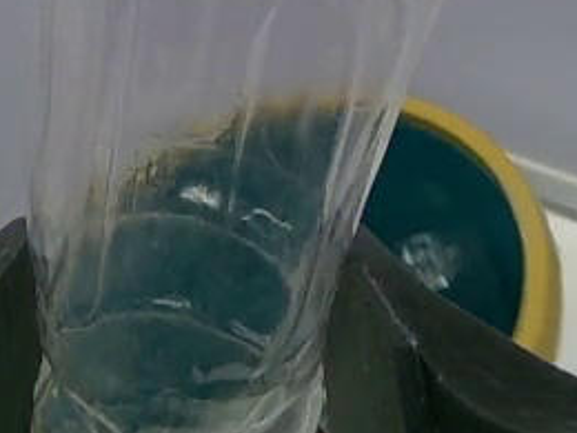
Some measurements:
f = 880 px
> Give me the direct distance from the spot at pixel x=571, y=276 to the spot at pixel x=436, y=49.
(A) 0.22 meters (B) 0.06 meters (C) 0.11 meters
A
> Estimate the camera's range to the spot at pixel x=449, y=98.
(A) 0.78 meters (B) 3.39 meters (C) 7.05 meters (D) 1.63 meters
A
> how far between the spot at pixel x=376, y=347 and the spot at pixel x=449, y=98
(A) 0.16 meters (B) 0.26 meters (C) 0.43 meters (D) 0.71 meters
D
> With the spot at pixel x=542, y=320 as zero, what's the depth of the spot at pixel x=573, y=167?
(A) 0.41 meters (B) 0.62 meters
A
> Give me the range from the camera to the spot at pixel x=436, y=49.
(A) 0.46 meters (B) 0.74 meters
B
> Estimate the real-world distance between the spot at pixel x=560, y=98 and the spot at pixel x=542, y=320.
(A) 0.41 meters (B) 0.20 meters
A
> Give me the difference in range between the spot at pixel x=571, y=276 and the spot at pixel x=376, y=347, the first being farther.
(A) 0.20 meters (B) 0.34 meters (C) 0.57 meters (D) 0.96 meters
C
